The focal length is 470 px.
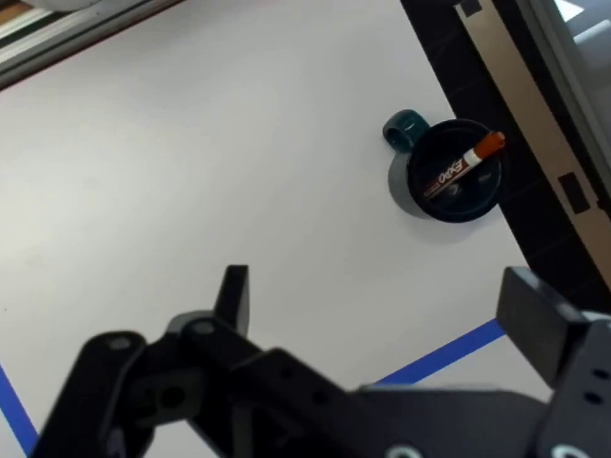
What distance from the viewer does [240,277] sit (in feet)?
0.475

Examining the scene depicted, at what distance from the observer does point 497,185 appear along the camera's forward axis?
478 millimetres

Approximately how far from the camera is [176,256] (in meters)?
0.542

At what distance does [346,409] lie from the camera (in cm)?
8.1

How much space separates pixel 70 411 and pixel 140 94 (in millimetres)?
506

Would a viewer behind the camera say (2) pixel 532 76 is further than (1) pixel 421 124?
Yes

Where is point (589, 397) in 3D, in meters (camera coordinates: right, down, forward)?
(0.052, 0.031, 0.087)

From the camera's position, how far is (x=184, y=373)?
0.111 meters

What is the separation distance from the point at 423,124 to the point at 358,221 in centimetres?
13.9

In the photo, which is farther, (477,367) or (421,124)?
(477,367)

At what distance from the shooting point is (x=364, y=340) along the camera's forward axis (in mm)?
566

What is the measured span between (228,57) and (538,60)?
44.94 inches

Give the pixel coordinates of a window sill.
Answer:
(549,159)

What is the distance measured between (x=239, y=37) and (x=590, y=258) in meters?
1.267

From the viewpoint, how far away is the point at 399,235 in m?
0.565

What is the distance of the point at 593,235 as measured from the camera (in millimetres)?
1381

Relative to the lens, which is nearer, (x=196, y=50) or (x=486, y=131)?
(x=486, y=131)

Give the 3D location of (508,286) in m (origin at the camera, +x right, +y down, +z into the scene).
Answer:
(0.067, 0.019, 0.157)

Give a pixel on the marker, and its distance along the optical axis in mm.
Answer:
[463,166], 483 mm
